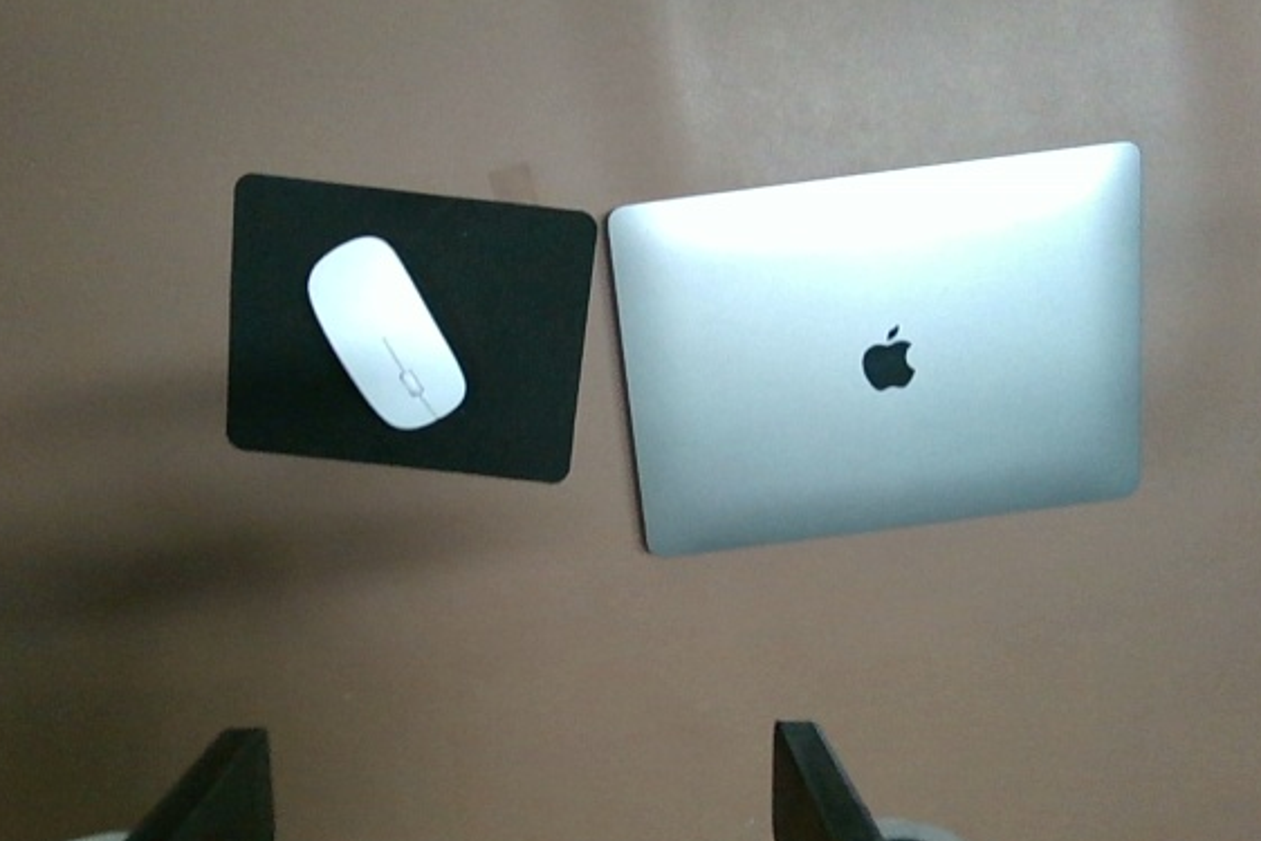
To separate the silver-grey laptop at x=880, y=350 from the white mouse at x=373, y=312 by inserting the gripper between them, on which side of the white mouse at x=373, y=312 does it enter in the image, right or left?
right

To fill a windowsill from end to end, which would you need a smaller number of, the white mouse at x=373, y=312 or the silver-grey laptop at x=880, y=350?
the silver-grey laptop

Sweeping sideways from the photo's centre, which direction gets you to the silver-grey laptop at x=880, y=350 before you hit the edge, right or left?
right

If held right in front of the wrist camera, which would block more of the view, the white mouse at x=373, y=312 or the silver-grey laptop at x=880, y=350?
the silver-grey laptop

